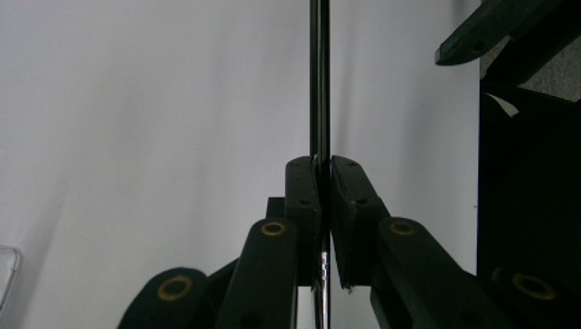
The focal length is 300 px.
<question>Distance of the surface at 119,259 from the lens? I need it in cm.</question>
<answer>19.3 centimetres</answer>
